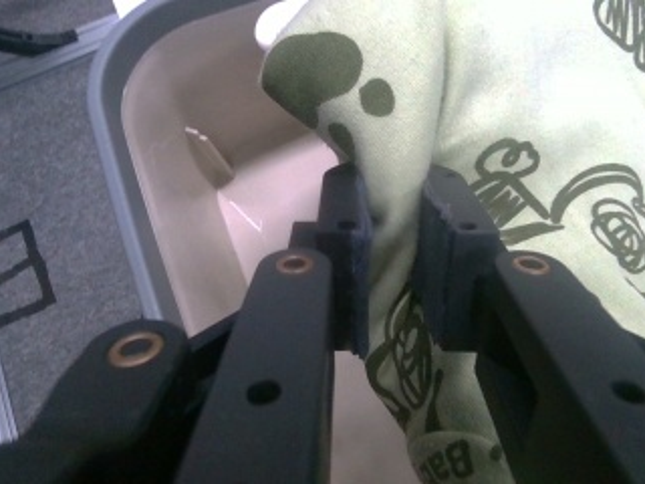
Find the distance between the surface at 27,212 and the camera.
104.3 centimeters

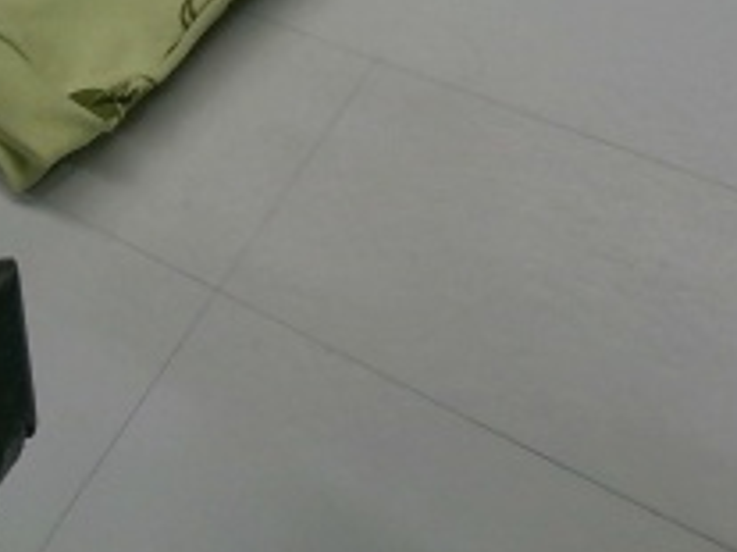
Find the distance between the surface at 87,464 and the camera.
19.4 centimeters

